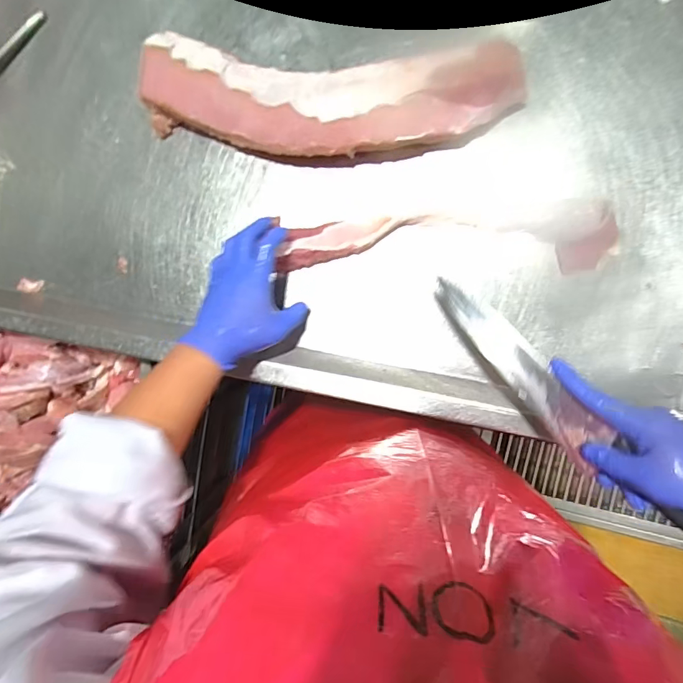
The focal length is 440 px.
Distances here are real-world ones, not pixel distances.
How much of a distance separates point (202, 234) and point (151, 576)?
1.263ft

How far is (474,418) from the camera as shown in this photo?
498mm

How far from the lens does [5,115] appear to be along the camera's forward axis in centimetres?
60.0

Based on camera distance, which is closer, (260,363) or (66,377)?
(260,363)

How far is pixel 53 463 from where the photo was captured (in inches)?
13.98

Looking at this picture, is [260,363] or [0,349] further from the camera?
[0,349]

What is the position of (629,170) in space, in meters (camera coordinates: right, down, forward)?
(0.321, -0.190, 0.486)

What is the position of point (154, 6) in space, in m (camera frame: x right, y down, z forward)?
(-0.243, -0.435, 0.565)

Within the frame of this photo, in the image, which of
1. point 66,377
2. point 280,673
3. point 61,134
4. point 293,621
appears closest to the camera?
point 280,673

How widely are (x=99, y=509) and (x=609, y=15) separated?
2.328ft

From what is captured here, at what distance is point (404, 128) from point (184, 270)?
12.45 inches

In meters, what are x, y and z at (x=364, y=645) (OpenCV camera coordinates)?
(0.010, 0.137, 0.196)

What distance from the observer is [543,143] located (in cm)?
50.1

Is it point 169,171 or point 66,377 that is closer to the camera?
point 169,171

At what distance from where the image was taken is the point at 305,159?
0.52m

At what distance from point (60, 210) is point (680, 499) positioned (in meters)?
0.76

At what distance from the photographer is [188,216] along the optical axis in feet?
1.83

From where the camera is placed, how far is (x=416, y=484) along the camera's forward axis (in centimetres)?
32.9

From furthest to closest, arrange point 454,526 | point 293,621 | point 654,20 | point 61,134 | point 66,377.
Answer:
point 66,377, point 61,134, point 654,20, point 454,526, point 293,621

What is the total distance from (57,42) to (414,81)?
496 millimetres

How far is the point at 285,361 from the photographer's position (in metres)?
0.53

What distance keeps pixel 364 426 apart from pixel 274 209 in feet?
1.07

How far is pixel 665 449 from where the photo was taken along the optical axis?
0.35m
